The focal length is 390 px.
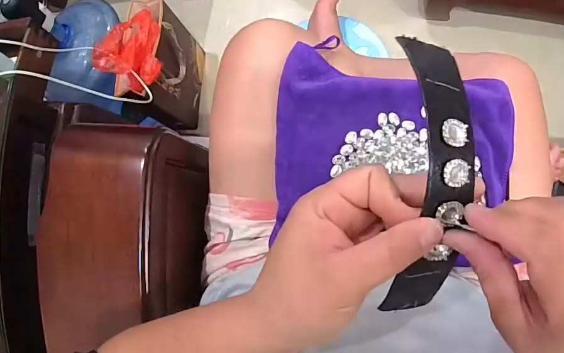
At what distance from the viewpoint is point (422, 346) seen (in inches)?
10.07

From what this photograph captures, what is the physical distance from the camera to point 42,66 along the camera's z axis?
0.55 meters

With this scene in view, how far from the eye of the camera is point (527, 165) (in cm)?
36.7

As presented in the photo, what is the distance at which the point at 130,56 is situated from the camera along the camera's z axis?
2.282 feet

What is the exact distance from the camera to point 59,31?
0.70 metres

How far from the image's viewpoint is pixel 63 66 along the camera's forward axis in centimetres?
70.9

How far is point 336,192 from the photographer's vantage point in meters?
0.20

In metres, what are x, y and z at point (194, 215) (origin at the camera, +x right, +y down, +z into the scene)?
(-0.108, 0.048, 0.463)

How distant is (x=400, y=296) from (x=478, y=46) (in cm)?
97.4

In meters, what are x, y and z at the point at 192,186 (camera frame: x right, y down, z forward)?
(-0.108, 0.013, 0.458)

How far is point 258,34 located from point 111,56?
1.324 ft

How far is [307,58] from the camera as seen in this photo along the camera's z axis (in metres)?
0.40

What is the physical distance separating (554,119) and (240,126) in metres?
1.04

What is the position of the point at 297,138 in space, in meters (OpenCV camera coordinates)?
(0.016, -0.039, 0.401)

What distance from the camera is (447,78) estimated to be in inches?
7.58
